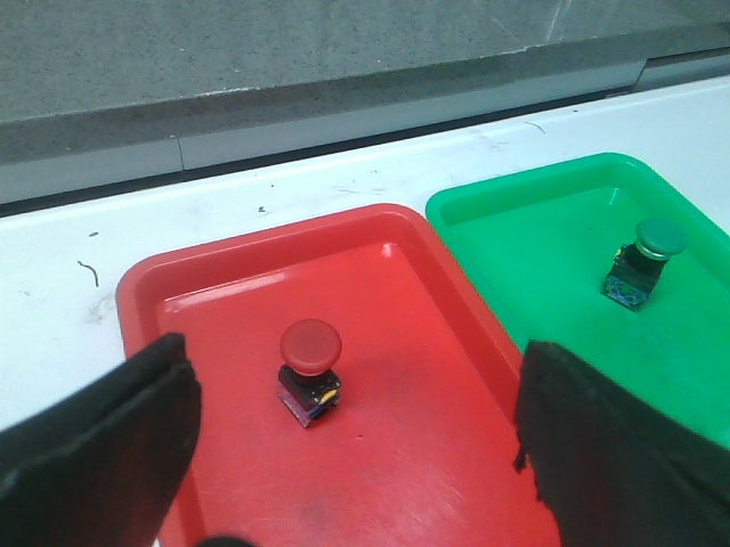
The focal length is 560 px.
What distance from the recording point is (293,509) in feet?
1.155

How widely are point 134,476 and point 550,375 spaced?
6.9 cm

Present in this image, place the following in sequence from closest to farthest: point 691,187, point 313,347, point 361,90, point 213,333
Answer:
point 313,347 < point 213,333 < point 361,90 < point 691,187

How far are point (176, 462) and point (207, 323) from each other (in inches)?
14.05

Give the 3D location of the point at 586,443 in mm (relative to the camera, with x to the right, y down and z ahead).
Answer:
(34, 30, 87)

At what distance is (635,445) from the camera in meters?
0.076

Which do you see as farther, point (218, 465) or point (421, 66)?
point (421, 66)

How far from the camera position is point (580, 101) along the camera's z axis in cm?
71.5

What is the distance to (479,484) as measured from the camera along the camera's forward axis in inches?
14.70

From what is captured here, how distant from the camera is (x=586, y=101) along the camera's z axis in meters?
0.721

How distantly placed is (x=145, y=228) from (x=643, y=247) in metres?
0.428

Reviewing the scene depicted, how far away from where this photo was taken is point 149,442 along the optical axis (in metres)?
0.088

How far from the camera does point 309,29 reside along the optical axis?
58.7 centimetres

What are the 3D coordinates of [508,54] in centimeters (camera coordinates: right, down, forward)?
(15.0, -20.5, 59.3)

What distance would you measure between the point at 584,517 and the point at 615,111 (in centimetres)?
70.7

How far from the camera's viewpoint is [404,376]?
42.4 centimetres

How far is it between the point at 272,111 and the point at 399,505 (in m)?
0.360

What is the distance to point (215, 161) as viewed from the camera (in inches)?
21.96

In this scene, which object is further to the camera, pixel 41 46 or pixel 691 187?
pixel 691 187

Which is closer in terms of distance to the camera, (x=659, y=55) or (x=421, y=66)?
(x=421, y=66)

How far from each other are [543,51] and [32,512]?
64.2 cm

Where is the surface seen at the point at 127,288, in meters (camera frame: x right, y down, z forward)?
(-0.180, 0.031, 0.424)

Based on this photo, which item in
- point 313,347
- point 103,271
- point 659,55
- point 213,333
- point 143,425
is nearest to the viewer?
point 143,425
